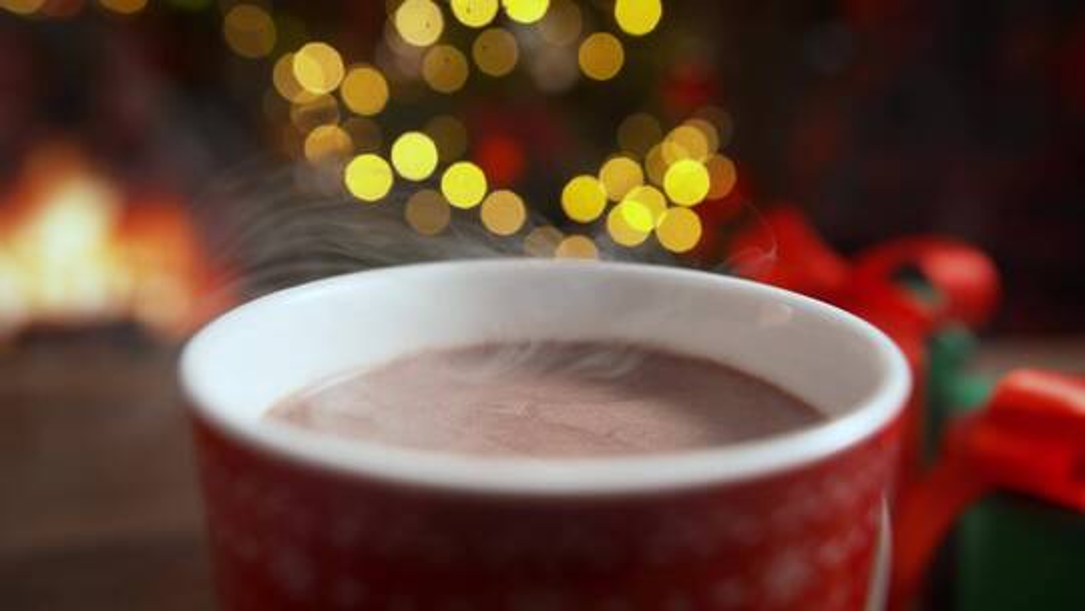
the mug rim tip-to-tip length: 0.076 meters.
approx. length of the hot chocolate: 0.076 meters.
